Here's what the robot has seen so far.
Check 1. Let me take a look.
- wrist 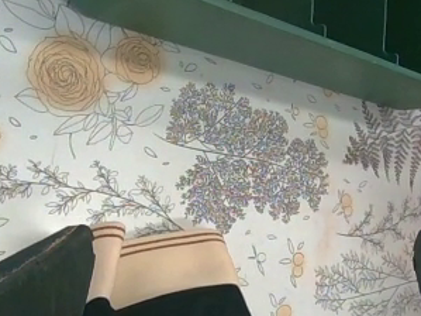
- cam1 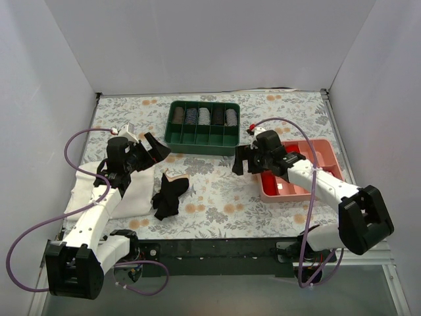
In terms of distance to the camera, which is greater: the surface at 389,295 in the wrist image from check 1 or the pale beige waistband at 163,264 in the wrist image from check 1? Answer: The surface at 389,295 in the wrist image from check 1
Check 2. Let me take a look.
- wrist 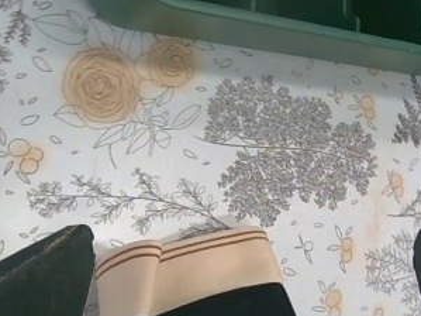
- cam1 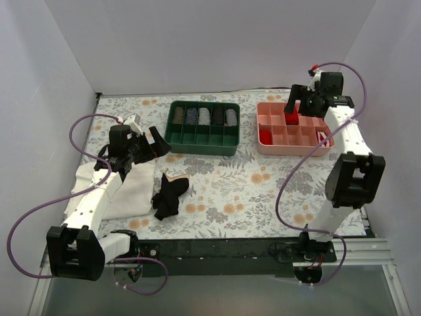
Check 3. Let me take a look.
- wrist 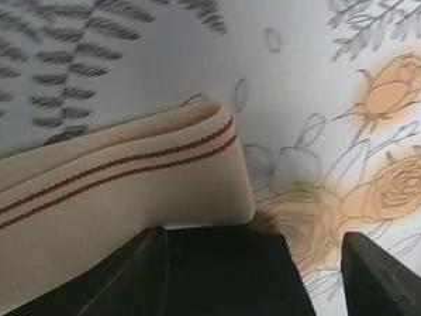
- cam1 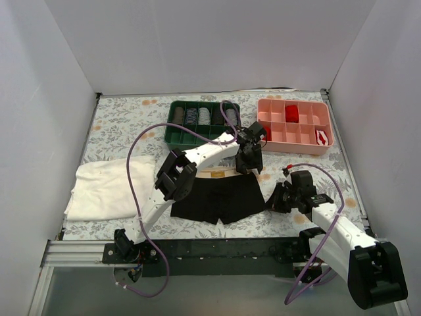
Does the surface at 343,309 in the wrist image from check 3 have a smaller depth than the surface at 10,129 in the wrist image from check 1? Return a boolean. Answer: True
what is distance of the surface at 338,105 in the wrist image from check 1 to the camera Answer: 394 mm
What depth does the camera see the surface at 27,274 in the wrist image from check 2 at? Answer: 113 mm
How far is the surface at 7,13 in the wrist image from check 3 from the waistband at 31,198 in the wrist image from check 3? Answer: 43 mm
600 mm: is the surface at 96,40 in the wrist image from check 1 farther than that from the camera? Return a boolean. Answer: False
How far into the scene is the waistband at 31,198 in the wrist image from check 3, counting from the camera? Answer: 131 mm
